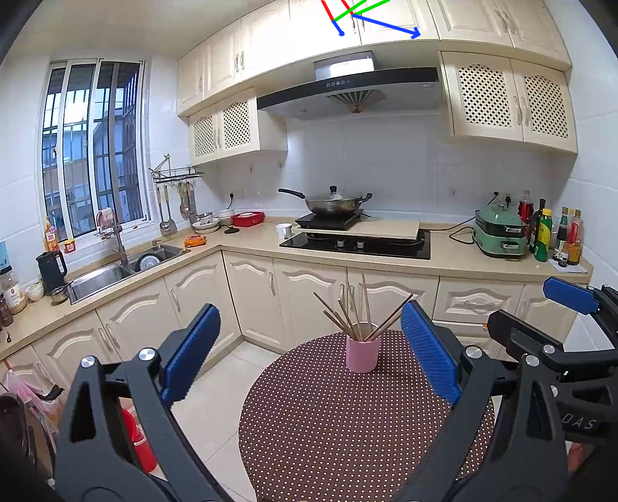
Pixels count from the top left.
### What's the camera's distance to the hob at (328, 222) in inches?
Around 46.0 in.

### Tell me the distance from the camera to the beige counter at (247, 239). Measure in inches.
Around 55.2 in.

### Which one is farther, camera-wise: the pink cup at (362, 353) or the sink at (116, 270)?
The sink.

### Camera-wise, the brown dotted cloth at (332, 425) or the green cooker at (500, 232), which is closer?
The brown dotted cloth.

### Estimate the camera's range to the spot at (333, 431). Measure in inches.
Around 13.6 in.

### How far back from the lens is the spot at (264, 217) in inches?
Around 72.3 in.

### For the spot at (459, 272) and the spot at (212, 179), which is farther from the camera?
The spot at (212, 179).

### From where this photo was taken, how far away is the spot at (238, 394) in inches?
Around 43.4 in.

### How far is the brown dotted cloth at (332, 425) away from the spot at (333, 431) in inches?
Around 0.6 in.

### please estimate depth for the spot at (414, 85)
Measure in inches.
Around 29.3 in.

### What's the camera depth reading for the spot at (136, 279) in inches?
Around 35.0 in.

